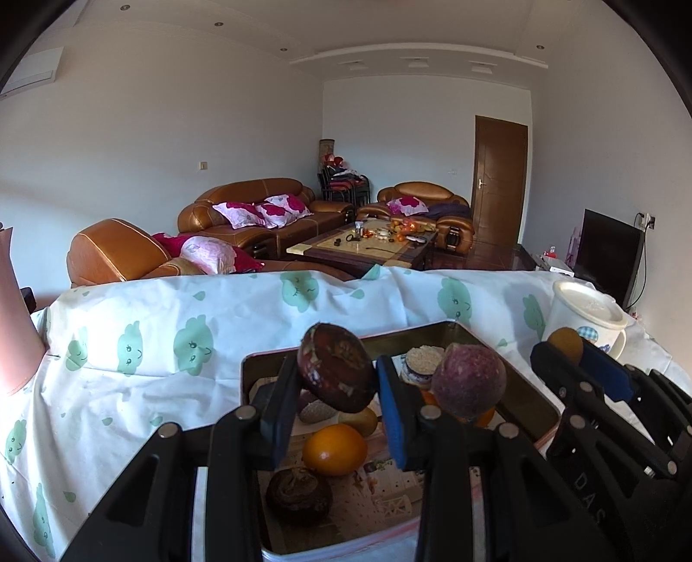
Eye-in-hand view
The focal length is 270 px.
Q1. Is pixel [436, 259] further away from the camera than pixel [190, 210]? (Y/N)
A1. Y

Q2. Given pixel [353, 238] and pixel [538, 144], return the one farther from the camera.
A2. pixel [538, 144]

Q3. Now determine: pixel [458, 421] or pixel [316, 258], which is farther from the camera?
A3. pixel [316, 258]

